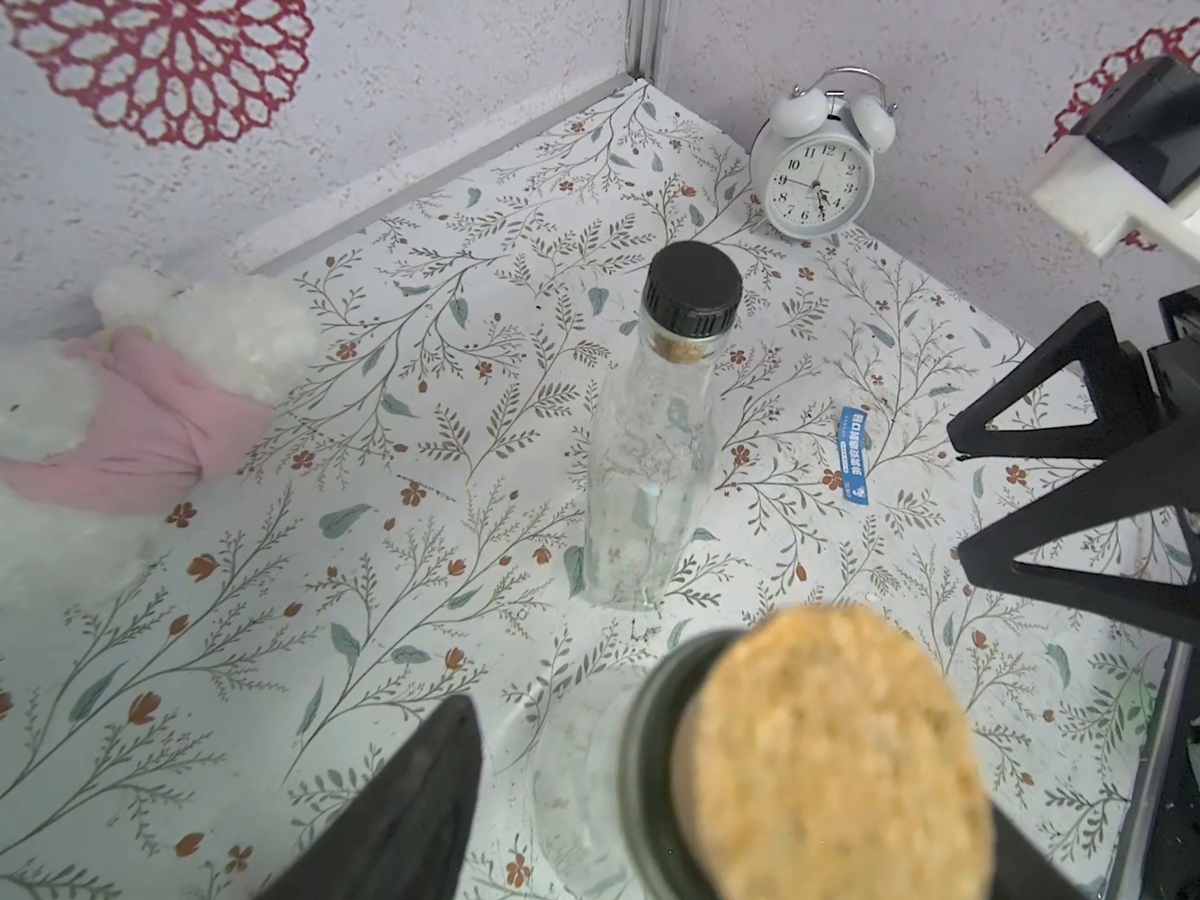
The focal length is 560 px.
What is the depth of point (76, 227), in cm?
37.8
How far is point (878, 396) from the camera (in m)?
0.48
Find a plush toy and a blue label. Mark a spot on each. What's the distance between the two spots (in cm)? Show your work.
Plush toy: at (66, 437), depth ~ 25.1 cm
Blue label: at (853, 419), depth ~ 46.2 cm
Gap in the image plane ~ 41.8 cm
Depth gap = 46.2 - 25.1 = 21.1 cm
Straight-line distance = sqrt(gap in the image plane**2 + depth gap**2) = sqrt(41.8**2 + 21.1**2) = 46.8 cm
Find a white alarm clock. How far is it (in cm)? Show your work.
Position in the image: (819, 140)
Edges: (763, 126), (874, 172)
Size in the image = sqrt((874 - 763)**2 + (172 - 126)**2) = 120 px
Actual size ~ 10.7 cm
Depth = focal length * actual size / size in the image = 560 * 10.7 / 120 = 49.9 cm
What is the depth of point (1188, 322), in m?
0.20
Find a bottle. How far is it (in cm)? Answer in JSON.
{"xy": [652, 443], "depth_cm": 21.5}
